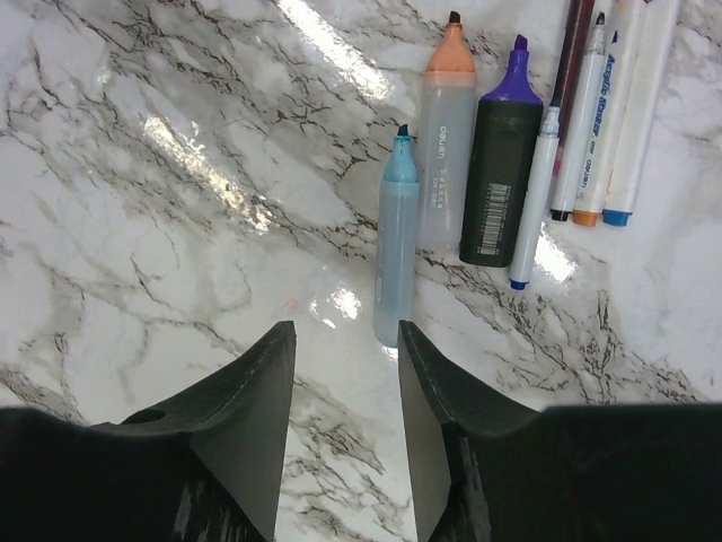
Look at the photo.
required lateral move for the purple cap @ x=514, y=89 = Right.
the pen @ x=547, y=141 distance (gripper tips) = 11.9cm.
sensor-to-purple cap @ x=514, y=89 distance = 18.6cm.
